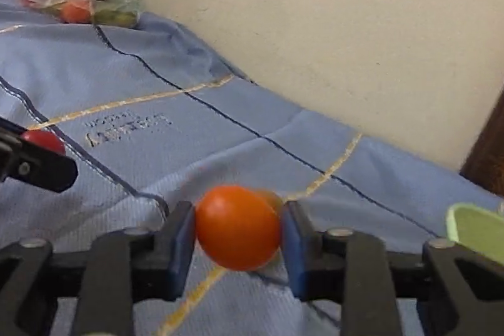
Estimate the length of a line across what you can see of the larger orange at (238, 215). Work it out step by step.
Actual size: about 2.6 cm
Edge pixels: (238, 185), (238, 269)
Size in the image = 269 - 185 = 84 px
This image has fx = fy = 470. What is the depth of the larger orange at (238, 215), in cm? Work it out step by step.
Distance = focal length * actual size / size in the image = 470 * 2.6 / 84 = 14.5 cm
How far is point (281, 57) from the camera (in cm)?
49.4
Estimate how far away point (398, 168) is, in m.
0.41
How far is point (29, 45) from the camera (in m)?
0.40
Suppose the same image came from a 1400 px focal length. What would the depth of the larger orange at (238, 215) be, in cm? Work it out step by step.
Distance = focal length * actual size / size in the image = 1400 * 2.6 / 84 = 43.3 cm
